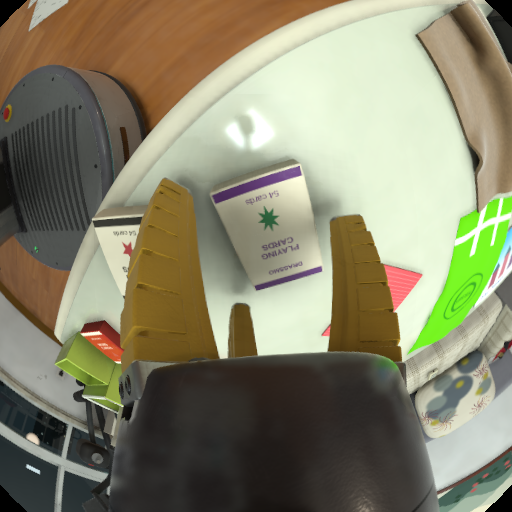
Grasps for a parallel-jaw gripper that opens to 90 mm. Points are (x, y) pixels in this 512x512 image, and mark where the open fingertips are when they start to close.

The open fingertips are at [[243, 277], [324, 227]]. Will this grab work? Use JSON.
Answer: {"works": true}

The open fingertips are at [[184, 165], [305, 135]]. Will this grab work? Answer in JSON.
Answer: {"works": false, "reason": "misses"}

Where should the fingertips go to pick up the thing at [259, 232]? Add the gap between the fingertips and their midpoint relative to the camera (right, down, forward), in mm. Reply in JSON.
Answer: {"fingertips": [[222, 243], [323, 210]], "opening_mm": 82, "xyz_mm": [12, -22, 155]}

